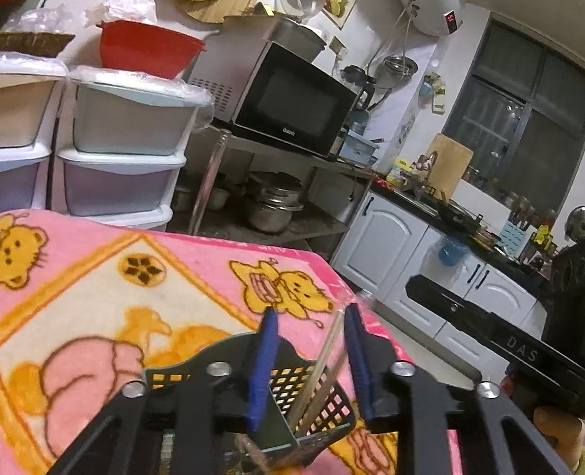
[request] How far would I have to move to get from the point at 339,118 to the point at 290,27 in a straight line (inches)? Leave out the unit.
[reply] 14.4
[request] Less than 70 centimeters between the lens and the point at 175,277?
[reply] yes
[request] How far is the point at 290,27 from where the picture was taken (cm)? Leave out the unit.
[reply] 64.6
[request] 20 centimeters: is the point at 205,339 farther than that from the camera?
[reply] yes
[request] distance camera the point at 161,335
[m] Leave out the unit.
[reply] 0.346
